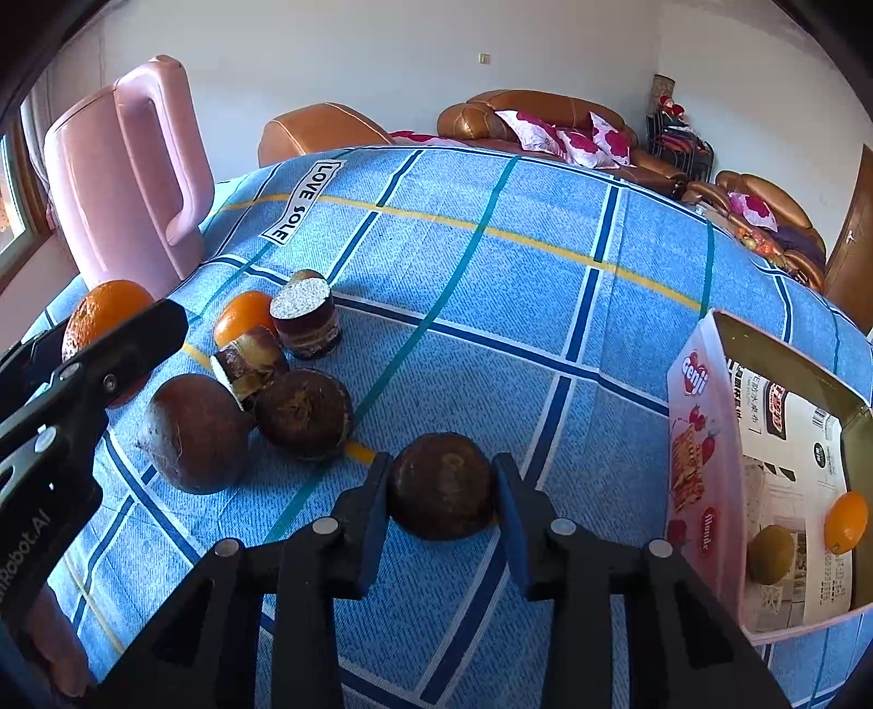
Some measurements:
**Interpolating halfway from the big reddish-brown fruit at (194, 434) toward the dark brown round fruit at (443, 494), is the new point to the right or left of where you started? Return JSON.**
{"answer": "right"}

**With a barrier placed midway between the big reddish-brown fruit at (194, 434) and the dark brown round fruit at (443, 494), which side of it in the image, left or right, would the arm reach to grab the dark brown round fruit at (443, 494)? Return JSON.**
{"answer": "right"}

